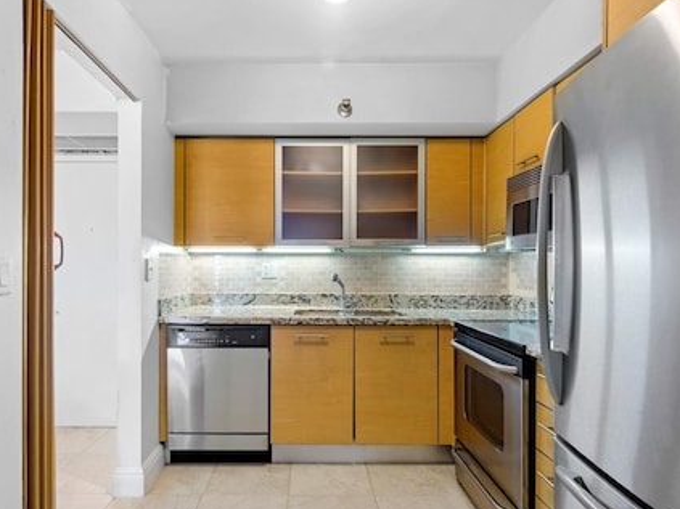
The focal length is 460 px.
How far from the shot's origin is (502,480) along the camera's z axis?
2067 mm

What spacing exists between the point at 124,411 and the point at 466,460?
185 cm

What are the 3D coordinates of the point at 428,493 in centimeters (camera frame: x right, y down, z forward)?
(47, 131, 254)

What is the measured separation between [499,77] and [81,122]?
112 inches

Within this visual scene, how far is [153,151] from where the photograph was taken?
2.70 m

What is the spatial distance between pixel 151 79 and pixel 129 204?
0.79m

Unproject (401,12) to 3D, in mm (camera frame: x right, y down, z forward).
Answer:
(297, -1228, 2435)

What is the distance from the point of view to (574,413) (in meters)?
1.12

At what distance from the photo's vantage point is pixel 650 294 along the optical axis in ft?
2.90

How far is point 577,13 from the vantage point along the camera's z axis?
7.25 feet

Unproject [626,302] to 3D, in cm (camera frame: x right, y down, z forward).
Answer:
(54, 9, 94)

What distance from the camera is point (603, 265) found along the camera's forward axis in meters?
1.01

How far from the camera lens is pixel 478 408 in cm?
235

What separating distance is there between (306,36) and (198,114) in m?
0.85

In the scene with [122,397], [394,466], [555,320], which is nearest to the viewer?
[555,320]

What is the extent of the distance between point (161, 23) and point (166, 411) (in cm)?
225

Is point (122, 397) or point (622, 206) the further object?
point (122, 397)

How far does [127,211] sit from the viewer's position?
2443 millimetres

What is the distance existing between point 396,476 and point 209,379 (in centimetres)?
126

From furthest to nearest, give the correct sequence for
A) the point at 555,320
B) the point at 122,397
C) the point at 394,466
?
the point at 394,466 → the point at 122,397 → the point at 555,320

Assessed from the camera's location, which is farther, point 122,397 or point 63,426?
point 63,426

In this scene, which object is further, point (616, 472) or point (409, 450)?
point (409, 450)

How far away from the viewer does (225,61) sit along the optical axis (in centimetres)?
295
